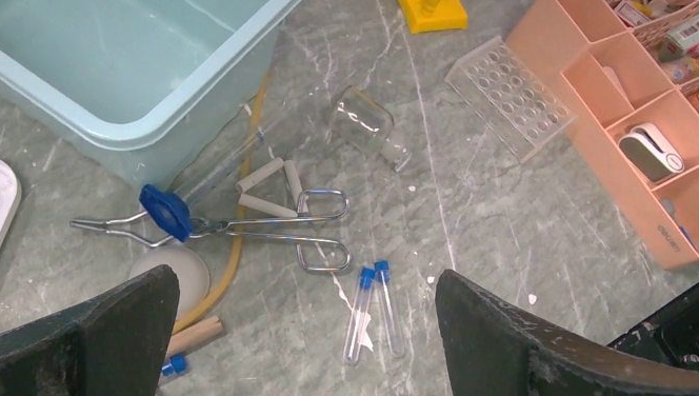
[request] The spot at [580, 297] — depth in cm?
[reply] 46.5
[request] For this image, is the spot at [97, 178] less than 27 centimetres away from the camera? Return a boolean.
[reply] False
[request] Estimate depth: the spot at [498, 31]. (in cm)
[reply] 60.0
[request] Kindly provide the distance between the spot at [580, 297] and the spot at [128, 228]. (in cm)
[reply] 43.7
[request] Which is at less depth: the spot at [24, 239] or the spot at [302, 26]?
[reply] spot at [24, 239]
